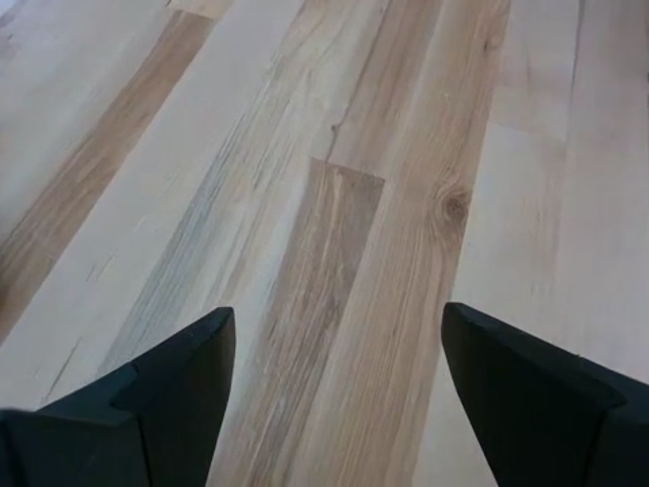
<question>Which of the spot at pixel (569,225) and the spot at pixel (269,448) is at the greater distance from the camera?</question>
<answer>the spot at pixel (569,225)</answer>
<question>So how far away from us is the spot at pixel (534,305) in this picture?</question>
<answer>203 millimetres</answer>
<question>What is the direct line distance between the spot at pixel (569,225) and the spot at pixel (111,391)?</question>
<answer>226 millimetres</answer>
